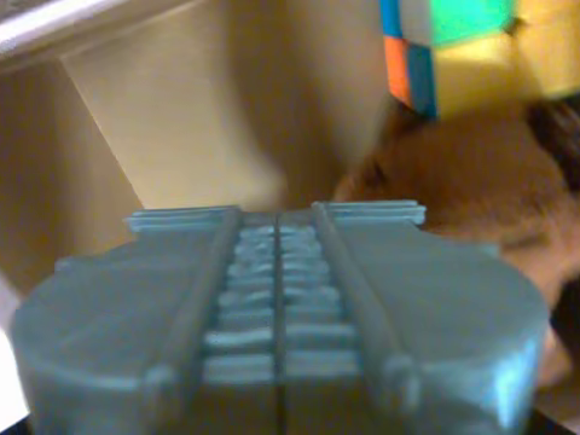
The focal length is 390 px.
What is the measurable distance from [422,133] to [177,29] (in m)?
0.105

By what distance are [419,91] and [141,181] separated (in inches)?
5.06

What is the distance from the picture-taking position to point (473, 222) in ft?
0.347

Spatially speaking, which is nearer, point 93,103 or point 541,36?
point 541,36

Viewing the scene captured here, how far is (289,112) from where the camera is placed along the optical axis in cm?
17.5

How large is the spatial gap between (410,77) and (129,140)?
0.122 metres

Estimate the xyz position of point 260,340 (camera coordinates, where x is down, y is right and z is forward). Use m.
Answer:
(0.019, -0.005, 0.061)

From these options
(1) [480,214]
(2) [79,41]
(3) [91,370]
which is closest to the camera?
(3) [91,370]

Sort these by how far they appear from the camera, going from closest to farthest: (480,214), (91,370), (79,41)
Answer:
(91,370)
(480,214)
(79,41)

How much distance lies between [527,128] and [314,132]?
3.51 inches

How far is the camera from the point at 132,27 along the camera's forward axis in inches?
6.09

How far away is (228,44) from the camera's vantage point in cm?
16.0

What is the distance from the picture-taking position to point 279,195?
0.636 feet

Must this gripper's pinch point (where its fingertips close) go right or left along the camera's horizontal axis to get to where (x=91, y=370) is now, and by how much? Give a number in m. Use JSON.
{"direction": "left", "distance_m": 0.022}

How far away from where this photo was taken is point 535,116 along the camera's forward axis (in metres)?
0.114

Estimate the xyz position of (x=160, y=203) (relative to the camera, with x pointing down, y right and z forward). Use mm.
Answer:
(-7, -63, 191)

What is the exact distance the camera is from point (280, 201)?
195 millimetres

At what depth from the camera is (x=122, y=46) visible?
0.517ft

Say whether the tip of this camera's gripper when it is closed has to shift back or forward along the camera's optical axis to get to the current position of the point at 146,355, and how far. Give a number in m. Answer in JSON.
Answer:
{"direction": "back", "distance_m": 0.043}

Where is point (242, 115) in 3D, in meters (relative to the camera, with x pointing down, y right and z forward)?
(-0.045, -0.021, 0.174)

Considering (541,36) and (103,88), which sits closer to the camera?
(541,36)

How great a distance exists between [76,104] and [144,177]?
1.62 inches

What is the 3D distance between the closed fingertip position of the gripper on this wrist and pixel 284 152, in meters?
0.109

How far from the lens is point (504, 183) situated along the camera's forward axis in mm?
108

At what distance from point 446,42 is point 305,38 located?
0.203ft

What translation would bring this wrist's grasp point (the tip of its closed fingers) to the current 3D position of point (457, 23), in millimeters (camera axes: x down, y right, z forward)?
(-92, 52, 22)
